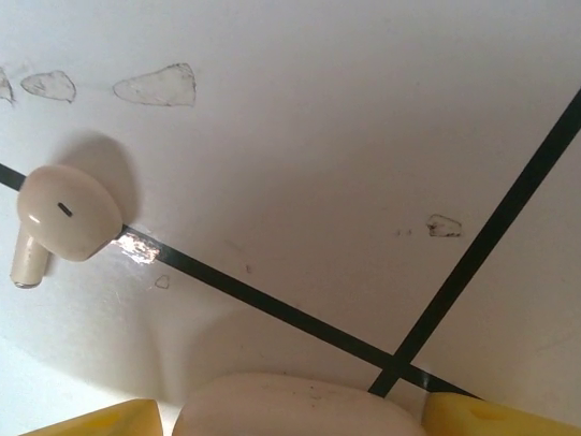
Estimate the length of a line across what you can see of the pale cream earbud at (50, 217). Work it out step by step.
True size ≈ 1.7 cm
Endpoints: (29, 175), (73, 260)
Size in the image = √((73 − 29)² + (260 − 175)²) = 96 px
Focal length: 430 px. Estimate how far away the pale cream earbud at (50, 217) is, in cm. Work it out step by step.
Depth = focal length × true size ÷ size in the image = 430 × 1.7 ÷ 96 = 7.6 cm
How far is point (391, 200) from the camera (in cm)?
7.6
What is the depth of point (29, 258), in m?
0.09
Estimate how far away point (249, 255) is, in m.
0.08
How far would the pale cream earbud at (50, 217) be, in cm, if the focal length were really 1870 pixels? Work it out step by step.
Depth = focal length × true size ÷ size in the image = 1870 × 1.7 ÷ 96 = 33.1 cm
